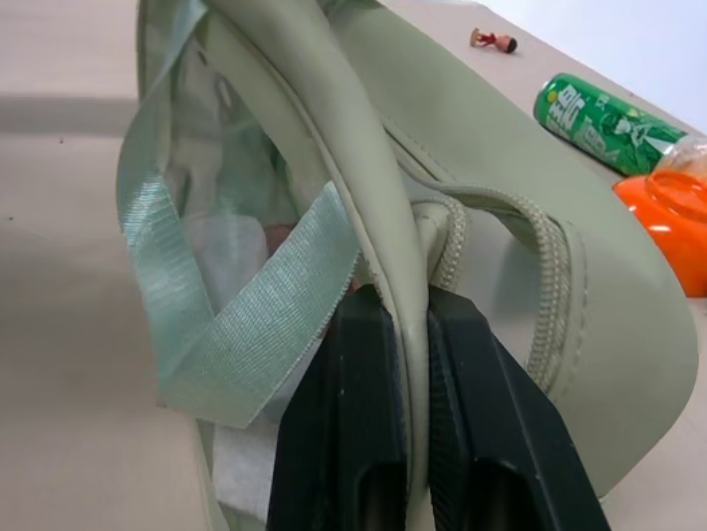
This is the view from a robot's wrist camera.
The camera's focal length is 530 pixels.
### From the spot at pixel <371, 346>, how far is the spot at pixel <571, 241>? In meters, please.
0.042

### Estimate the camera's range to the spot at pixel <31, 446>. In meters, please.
0.194

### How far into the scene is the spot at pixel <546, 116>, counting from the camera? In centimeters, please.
51.2

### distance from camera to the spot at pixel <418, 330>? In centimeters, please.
7.9

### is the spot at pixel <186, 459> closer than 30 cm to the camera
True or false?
true

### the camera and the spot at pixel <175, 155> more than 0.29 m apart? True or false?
false

